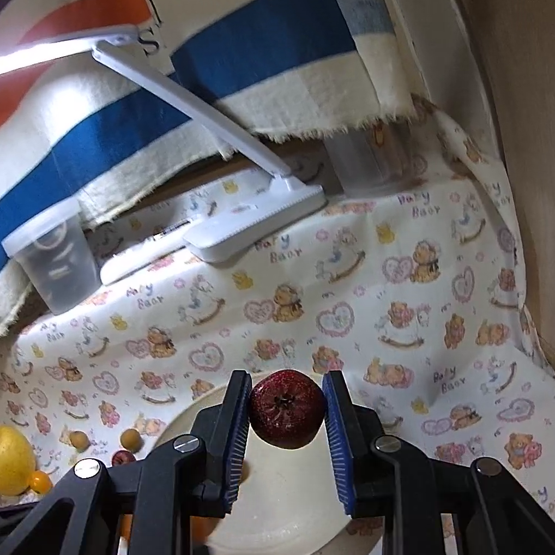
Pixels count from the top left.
How wide does the hand have to open to take the dark red fruit @ (x=288, y=406)?
Around 2.7 centimeters

When you look at this photo, can you tell me which of the two, the cream-coloured plate or the white desk lamp, is positioned farther away from the camera that took it?
The white desk lamp

Camera-to-dark red fruit @ (x=288, y=406) range?
Around 11.0 centimeters

